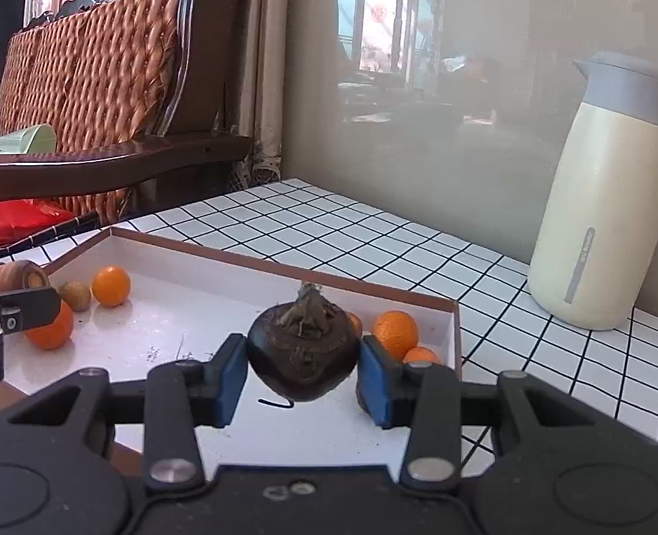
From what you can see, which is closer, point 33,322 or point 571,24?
point 33,322

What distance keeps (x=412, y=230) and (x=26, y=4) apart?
209.5 cm

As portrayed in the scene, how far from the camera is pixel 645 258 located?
1.177 ft

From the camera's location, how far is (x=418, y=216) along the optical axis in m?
0.649

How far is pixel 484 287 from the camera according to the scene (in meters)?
0.462

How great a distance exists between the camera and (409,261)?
1.656ft

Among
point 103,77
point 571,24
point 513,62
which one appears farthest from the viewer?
point 103,77

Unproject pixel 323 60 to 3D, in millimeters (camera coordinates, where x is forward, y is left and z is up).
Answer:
(673, 6, 344)

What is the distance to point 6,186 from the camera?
0.422 meters

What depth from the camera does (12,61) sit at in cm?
133.2

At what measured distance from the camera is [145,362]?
0.988 ft

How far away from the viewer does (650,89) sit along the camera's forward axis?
11.66 inches

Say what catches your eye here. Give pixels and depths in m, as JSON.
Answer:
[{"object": "dark fruit", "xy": [301, 357], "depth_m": 0.135}, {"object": "oranges", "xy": [112, 287], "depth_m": 0.343}]

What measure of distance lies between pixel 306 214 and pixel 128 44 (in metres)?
0.502

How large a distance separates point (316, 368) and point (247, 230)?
1.382 ft

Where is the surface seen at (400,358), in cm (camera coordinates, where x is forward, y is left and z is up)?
(31.8, -5.4, -6.8)

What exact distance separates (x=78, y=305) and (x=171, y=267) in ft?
0.316

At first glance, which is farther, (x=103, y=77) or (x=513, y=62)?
(x=103, y=77)
